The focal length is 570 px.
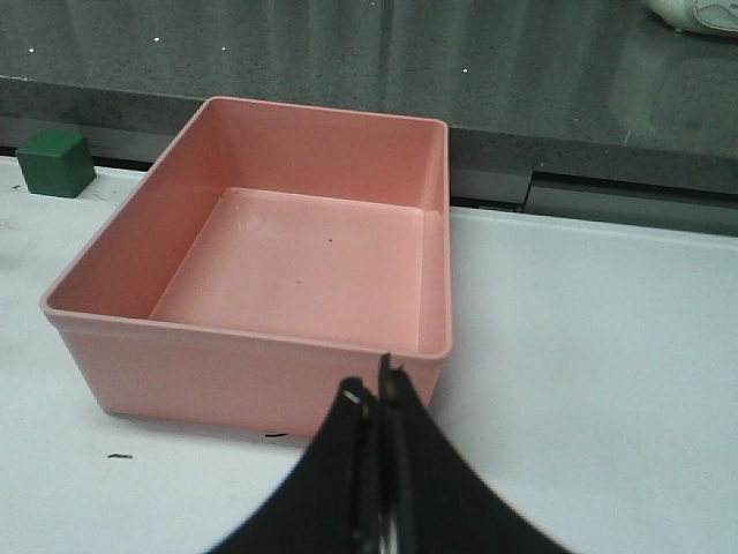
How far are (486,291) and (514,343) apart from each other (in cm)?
6.5

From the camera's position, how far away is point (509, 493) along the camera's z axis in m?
0.368

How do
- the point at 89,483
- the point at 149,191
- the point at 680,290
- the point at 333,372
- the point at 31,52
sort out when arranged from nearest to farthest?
the point at 333,372 < the point at 89,483 < the point at 149,191 < the point at 680,290 < the point at 31,52

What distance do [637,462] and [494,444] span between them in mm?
97

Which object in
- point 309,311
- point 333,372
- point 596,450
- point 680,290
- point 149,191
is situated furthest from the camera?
point 680,290

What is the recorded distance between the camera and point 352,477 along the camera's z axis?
78mm

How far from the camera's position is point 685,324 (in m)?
0.504

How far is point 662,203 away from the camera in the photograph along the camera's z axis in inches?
24.12

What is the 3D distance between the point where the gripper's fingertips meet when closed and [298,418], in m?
0.267

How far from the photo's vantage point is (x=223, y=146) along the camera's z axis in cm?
59.1

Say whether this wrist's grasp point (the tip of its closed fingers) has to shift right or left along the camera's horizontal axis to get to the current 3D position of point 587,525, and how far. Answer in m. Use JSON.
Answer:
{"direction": "right", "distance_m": 0.134}

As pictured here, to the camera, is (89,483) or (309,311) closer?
(89,483)

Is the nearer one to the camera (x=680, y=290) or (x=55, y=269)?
(x=55, y=269)

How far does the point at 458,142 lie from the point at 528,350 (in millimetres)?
236

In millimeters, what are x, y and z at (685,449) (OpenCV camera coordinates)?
(225, 130, 403)

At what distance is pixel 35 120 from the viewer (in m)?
0.623

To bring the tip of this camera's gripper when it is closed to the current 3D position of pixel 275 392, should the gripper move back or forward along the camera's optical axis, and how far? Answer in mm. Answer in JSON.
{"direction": "forward", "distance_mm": 237}

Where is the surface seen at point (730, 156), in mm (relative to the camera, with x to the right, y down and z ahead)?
(362, -106, 567)

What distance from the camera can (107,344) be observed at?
337 mm

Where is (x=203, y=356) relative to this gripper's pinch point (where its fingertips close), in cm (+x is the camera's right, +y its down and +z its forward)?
(-9.8, 2.2, 21.9)

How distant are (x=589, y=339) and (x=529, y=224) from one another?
6.63 inches

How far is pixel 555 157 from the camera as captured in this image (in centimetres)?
58.8

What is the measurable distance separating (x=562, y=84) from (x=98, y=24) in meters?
0.590

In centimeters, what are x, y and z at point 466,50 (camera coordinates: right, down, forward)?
(13.6, -28.7, 76.8)

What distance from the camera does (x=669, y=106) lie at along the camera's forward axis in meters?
0.660

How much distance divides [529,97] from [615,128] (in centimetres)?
10.3

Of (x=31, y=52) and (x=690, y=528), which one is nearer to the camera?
(x=690, y=528)
